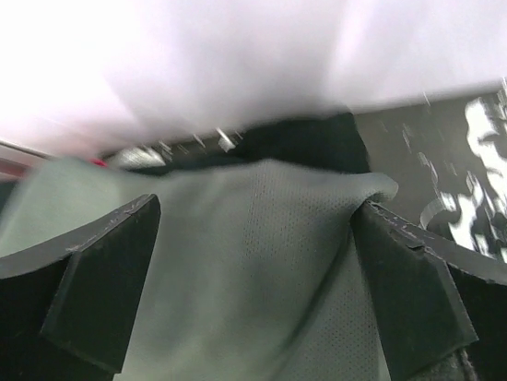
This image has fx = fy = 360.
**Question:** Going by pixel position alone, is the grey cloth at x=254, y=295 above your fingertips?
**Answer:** no

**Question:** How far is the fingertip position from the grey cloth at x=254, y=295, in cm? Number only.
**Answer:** 3.4

